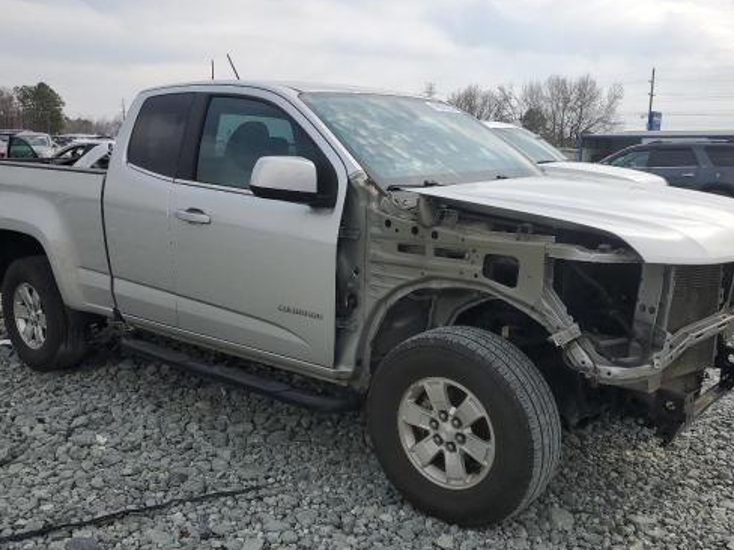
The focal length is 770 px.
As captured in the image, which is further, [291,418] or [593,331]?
[291,418]

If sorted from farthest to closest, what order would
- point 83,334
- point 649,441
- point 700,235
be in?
point 83,334 → point 649,441 → point 700,235

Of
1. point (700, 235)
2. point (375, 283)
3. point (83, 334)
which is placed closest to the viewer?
point (700, 235)

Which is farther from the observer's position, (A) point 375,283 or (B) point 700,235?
(A) point 375,283

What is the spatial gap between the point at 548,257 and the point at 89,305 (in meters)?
3.09

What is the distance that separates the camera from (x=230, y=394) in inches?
186

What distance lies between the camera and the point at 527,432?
2.93m

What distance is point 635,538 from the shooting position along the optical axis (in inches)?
126

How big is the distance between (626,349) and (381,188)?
1263 mm

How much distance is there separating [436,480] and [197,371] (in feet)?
5.10

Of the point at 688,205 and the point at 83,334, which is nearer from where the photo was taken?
the point at 688,205

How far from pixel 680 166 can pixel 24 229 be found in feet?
46.7

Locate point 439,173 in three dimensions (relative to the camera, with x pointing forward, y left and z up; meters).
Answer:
(3.81, -0.36, 0.50)

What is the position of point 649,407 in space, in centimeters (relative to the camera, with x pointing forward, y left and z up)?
(325, -120, -56)

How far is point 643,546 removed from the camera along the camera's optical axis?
124 inches

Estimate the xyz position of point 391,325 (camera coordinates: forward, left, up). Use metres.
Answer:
(3.63, -0.12, -0.24)

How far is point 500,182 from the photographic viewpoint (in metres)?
3.78

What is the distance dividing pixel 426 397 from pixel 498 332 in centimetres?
53

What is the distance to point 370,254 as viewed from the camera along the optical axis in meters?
3.46

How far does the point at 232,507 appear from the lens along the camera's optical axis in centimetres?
341

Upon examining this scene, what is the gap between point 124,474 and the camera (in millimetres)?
3720

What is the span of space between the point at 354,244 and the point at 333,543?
1306 millimetres

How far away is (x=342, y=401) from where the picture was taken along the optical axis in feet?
11.9
